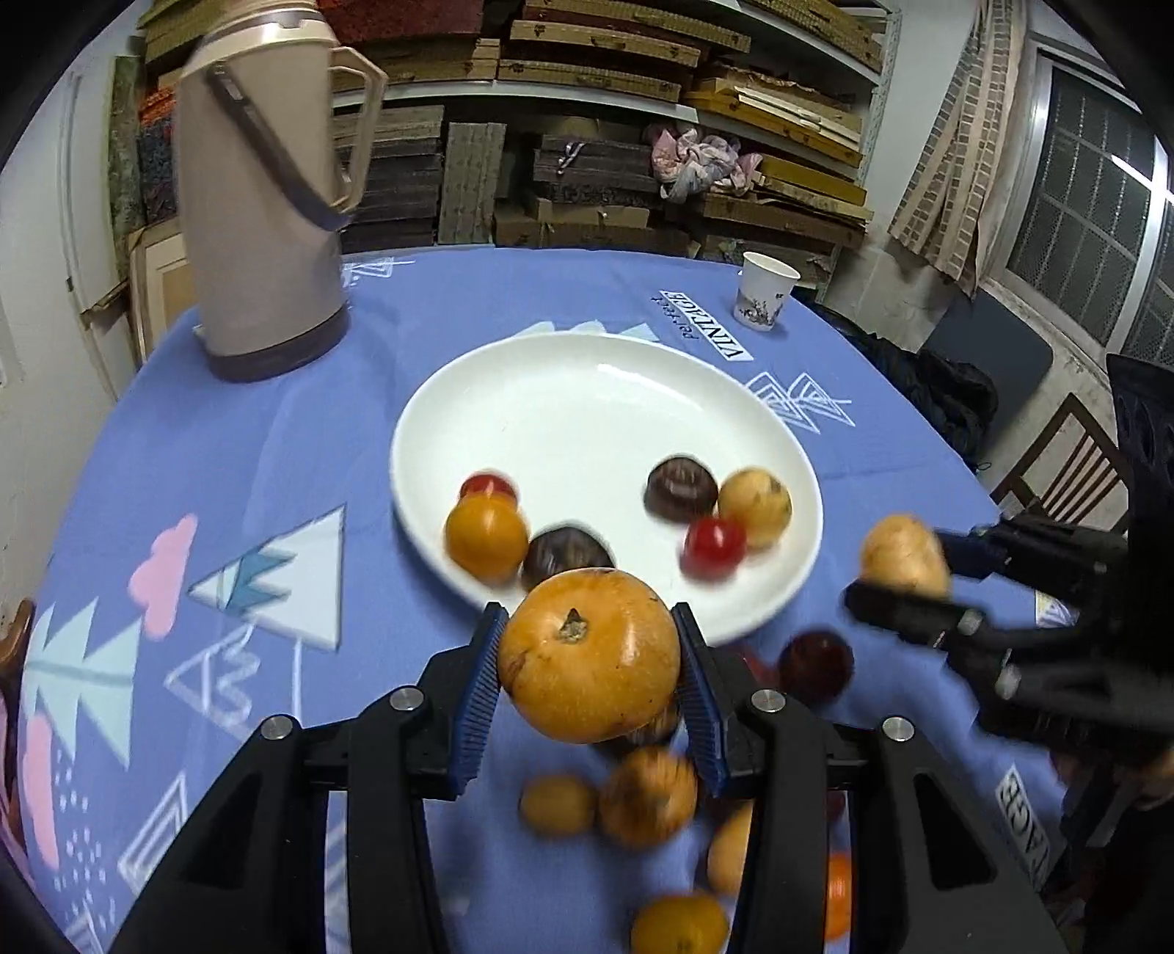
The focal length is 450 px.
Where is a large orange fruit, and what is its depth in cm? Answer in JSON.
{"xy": [589, 654], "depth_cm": 9.4}
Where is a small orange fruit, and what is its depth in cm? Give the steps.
Pixel: (486, 536)
Edges: (447, 516), (526, 554)
Apparent span = √((526 - 447)² + (554 - 516)²) = 88 px
True span ≈ 3.8 cm
Distance from the camera = focal length · true span / apparent span = 450 · 3.8 / 88 = 19.4 cm
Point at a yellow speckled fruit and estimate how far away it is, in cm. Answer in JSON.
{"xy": [754, 507], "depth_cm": 22.7}
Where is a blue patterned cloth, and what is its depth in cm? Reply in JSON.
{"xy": [221, 478], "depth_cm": 23.7}
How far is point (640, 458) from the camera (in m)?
0.299
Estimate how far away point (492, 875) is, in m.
0.131
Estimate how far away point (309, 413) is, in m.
0.293
